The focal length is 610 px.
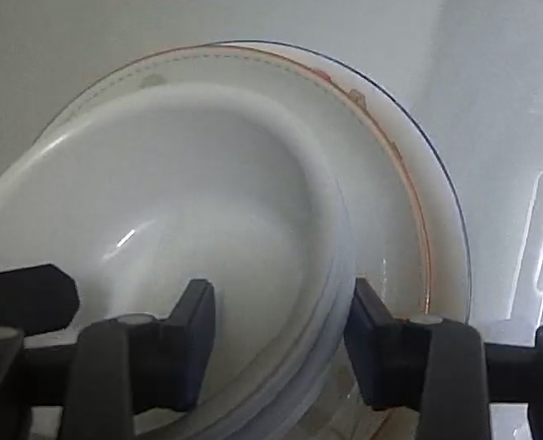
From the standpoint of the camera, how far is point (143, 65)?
9.93 inches

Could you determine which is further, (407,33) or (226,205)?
(407,33)

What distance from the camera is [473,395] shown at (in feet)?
0.246

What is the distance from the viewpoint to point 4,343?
0.297 feet

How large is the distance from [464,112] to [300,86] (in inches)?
3.18

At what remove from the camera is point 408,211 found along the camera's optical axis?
0.668ft

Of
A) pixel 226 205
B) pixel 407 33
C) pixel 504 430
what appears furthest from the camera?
pixel 407 33

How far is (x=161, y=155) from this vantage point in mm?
184

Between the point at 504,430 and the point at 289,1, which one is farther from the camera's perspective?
the point at 289,1

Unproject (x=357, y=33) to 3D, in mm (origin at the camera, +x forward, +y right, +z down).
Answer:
(282, 41, -88)

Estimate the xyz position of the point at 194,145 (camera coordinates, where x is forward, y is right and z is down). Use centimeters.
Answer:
(18.1, -2.3, -2.2)

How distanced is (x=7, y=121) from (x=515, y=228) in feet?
0.946

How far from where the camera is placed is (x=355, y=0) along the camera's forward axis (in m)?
0.286

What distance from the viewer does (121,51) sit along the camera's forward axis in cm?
32.8

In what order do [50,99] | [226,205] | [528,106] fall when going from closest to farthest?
[226,205] → [528,106] → [50,99]

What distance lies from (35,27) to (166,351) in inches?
12.65

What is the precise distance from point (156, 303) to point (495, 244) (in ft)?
0.453

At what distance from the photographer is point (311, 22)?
0.955 ft

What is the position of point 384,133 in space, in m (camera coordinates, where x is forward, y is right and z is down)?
(0.212, 0.039, -0.030)

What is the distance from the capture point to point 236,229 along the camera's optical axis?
186mm

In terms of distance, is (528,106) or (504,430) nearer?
(504,430)

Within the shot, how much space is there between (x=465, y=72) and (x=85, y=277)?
18.2cm
